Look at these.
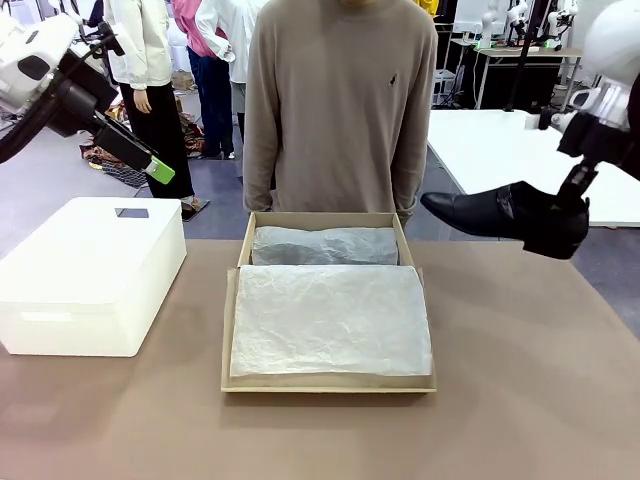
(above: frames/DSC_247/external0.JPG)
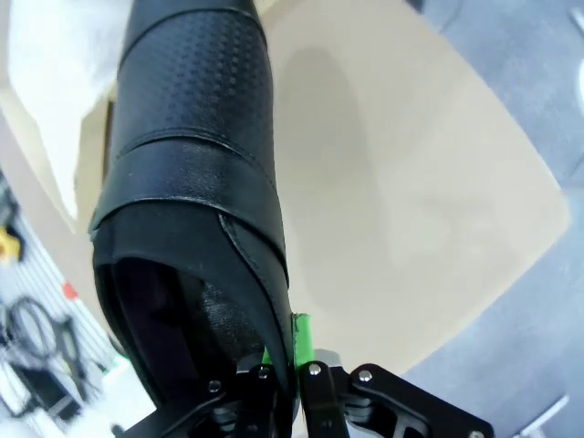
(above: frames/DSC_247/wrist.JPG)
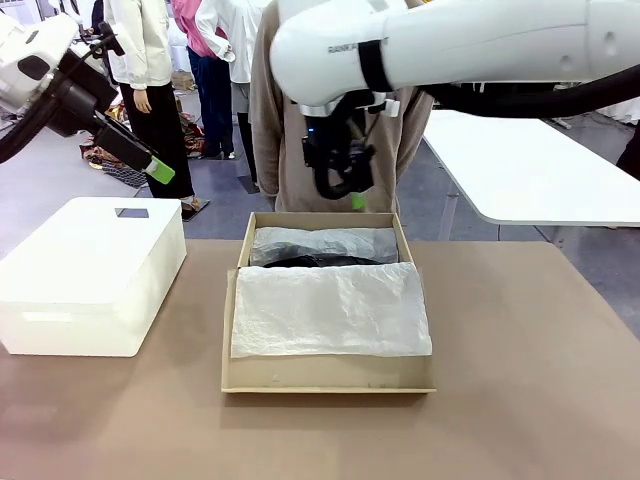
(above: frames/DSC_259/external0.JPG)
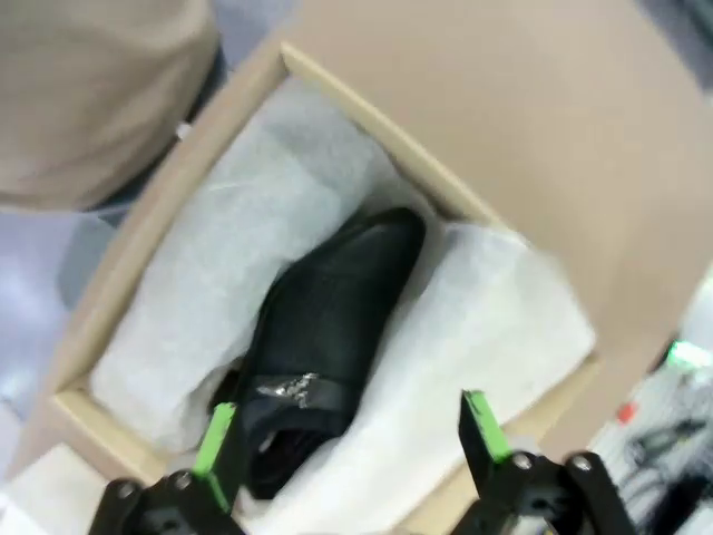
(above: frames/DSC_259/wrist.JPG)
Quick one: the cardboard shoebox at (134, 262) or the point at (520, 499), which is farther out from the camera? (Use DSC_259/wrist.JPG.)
The cardboard shoebox at (134, 262).
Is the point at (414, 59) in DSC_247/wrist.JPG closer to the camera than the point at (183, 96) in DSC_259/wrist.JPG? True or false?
True.
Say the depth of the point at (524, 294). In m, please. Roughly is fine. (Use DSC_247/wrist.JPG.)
1.13 m.
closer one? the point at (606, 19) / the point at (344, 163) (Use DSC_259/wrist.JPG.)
The point at (344, 163).
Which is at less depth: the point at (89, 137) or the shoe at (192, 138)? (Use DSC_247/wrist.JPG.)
The shoe at (192, 138).
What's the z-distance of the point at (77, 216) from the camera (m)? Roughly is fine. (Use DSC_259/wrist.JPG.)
1.23 m.
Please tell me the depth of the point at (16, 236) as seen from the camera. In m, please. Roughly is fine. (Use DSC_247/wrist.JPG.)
0.65 m.
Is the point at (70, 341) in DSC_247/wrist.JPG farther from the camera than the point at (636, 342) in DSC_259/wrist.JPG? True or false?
True.
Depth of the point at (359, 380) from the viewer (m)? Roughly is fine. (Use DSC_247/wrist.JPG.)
0.10 m.
